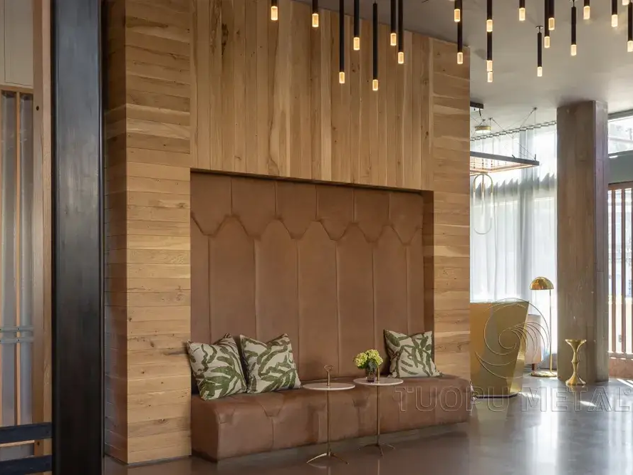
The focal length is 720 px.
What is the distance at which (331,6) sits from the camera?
21.0 ft

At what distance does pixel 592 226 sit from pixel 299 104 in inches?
203

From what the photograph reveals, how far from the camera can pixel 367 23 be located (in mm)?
6807

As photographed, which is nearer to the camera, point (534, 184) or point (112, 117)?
point (112, 117)

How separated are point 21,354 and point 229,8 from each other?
10.8 feet

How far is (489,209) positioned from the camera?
1216cm

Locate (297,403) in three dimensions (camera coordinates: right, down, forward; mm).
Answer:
(-149, 1282, 5565)

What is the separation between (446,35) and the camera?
7.20 metres

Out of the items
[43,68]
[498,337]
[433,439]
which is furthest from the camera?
[498,337]

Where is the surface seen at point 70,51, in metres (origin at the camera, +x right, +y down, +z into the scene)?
(-0.62, -0.47, 1.81)

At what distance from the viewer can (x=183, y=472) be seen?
16.5ft

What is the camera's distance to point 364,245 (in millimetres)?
6889

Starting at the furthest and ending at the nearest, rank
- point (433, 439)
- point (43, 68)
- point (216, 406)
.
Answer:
point (433, 439) > point (216, 406) > point (43, 68)

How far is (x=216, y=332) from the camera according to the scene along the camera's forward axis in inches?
232

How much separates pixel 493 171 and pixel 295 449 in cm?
648

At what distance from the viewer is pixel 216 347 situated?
562 cm

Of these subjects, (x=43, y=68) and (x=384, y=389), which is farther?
(x=384, y=389)

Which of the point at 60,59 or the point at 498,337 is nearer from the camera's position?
the point at 60,59

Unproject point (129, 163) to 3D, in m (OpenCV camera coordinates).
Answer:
(-1.38, -0.55, 5.30)

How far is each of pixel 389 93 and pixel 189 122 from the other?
2165mm

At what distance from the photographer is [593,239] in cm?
958

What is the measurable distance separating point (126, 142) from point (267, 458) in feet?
8.48

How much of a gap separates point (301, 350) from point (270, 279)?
2.28ft
